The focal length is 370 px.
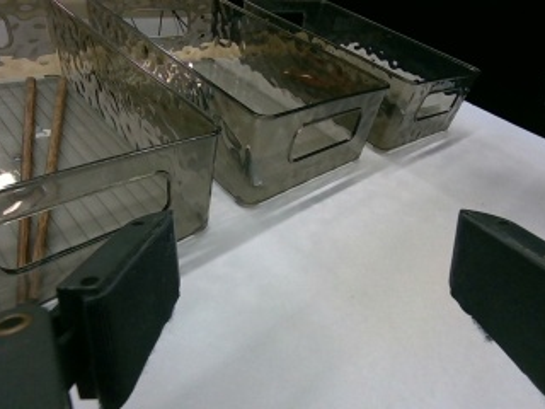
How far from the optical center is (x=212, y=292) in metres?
0.215

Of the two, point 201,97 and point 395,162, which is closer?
point 201,97

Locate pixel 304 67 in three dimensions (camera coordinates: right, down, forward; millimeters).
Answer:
(33, -143, 382)

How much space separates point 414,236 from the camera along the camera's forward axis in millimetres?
288

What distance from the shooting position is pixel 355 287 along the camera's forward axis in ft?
0.779

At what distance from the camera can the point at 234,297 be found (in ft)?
0.705

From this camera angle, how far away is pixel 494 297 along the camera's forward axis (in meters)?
0.081

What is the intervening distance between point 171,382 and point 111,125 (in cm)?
23.0

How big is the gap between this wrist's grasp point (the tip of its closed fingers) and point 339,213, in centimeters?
18.4

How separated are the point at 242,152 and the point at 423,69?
12.81 inches

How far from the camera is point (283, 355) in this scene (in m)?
0.193

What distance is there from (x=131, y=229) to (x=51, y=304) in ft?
0.439

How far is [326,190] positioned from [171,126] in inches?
5.39

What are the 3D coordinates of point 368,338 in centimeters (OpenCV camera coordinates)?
(5.5, 7.7, 21.0)

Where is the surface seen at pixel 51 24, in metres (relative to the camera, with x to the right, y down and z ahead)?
(-0.201, -0.164, 0.340)

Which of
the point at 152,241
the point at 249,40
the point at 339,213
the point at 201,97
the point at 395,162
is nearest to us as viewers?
the point at 152,241

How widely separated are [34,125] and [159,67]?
0.112 m

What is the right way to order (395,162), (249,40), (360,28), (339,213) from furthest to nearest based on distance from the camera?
(360,28), (249,40), (395,162), (339,213)

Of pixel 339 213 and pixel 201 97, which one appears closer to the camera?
pixel 201 97

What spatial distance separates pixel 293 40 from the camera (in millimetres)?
379

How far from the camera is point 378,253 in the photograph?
0.266 m

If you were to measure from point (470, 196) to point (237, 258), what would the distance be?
24.5 cm

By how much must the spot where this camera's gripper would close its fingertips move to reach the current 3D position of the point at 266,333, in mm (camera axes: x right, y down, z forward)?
(-17, 64, 89)

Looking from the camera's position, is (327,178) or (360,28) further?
(360,28)

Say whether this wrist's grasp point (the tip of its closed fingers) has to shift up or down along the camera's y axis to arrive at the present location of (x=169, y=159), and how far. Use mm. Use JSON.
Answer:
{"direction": "up", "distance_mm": 30}

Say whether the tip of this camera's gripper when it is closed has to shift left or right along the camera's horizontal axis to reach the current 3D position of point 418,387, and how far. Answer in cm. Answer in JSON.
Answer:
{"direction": "right", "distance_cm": 6.3}

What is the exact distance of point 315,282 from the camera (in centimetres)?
23.5
